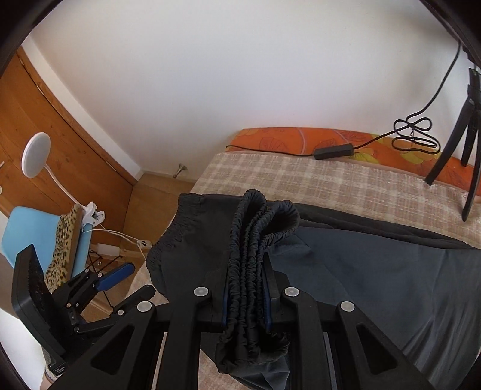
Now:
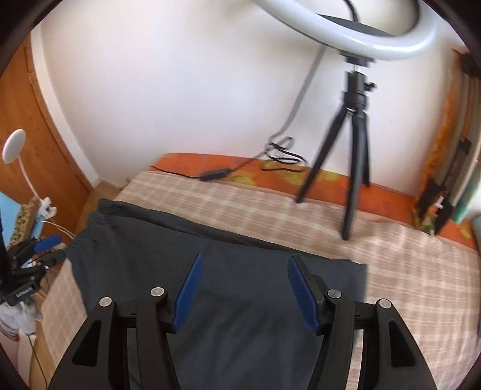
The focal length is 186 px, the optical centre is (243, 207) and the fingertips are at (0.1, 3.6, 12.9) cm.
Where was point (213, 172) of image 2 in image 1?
[331, 149]
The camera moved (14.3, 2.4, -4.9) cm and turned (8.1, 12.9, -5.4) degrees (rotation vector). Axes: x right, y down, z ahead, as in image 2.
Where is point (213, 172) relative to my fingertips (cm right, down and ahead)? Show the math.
Match in image 1: (331, 149)
Lens distortion: too large to triangulate
Depth ≈ 34.9 cm
Right of the camera ≈ -5.9 cm
Down from the camera ≈ -6.7 cm
From the fingertips = (right, down, depth) - fingertips = (-5.9, -6.7, 34.9) - (0.1, 3.6, 12.9) = (-6.0, -10.3, 22.0) cm
Between the fingers? no
